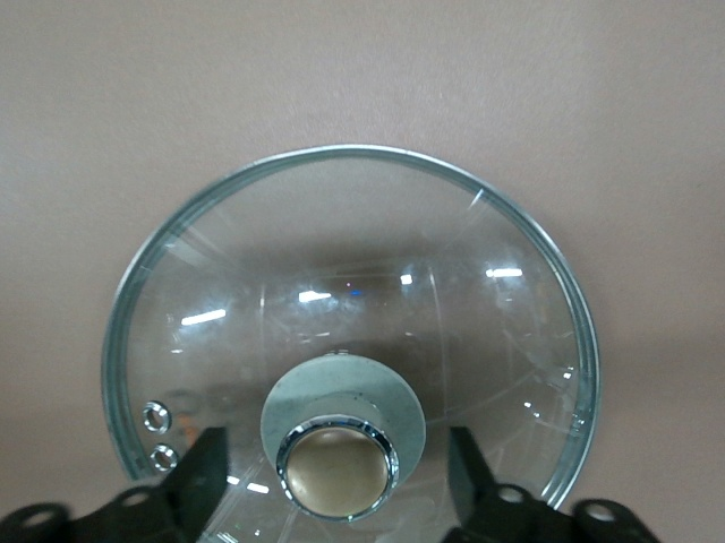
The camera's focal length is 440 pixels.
point (93, 20) depth (from camera): 19.0 cm
point (452, 139) camera depth: 19.6 cm
point (33, 301) depth: 21.2 cm
lens-to-point (503, 408) distance: 21.7 cm
